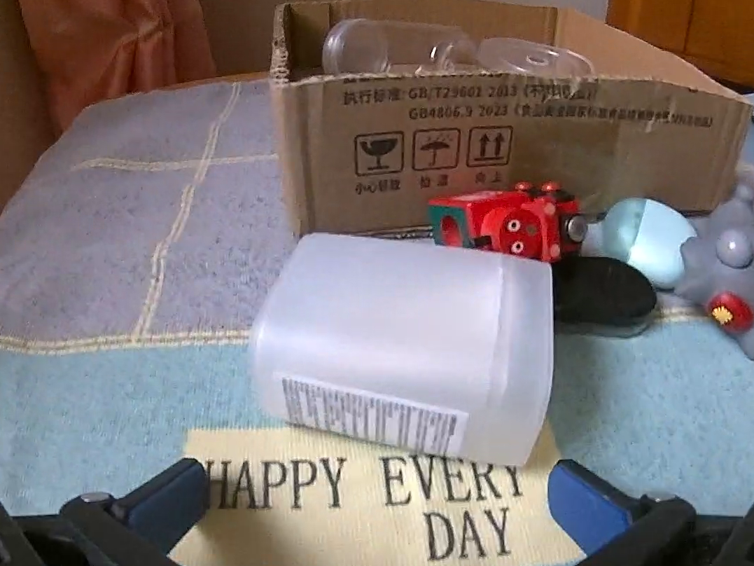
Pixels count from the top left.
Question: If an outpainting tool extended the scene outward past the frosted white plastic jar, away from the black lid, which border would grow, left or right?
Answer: left

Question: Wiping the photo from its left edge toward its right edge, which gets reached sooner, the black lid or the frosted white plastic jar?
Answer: the frosted white plastic jar

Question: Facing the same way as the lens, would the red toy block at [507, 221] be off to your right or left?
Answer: right

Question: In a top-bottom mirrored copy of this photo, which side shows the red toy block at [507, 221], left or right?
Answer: right

